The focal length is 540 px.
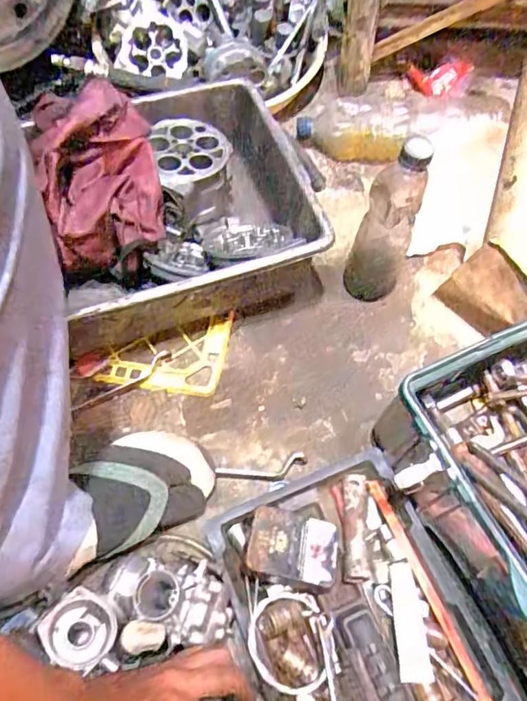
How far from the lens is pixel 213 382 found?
26.51 inches

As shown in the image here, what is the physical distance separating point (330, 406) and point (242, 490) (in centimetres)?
15.1

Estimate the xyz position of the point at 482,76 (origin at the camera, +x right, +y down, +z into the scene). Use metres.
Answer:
(0.364, -0.456, 0.905)

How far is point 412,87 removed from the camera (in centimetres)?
95.8

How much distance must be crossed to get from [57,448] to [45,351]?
9.3cm

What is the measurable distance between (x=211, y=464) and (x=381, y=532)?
7.84 inches

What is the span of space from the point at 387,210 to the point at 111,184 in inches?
12.56

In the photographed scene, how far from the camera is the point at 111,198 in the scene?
0.631m

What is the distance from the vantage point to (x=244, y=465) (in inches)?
24.79

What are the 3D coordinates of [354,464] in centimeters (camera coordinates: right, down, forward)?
(10.0, 12.4, 59.6)

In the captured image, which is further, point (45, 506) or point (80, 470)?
point (80, 470)

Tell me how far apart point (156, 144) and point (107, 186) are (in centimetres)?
10.7

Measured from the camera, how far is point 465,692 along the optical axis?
51.7cm

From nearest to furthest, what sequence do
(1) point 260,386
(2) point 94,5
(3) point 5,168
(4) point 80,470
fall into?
(3) point 5,168
(4) point 80,470
(1) point 260,386
(2) point 94,5

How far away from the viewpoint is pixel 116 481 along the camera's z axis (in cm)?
55.9

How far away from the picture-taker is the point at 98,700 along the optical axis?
1.315 feet

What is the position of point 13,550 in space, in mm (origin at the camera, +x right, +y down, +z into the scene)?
(-203, 163, 443)

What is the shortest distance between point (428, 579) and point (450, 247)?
1.467 feet

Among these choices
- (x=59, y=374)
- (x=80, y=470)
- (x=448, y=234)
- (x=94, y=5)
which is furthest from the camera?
(x=94, y=5)

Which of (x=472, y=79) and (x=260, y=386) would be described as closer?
(x=260, y=386)

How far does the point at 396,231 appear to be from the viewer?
0.632 meters

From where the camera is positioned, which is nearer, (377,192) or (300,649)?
(300,649)

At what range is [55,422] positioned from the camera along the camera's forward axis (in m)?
0.449
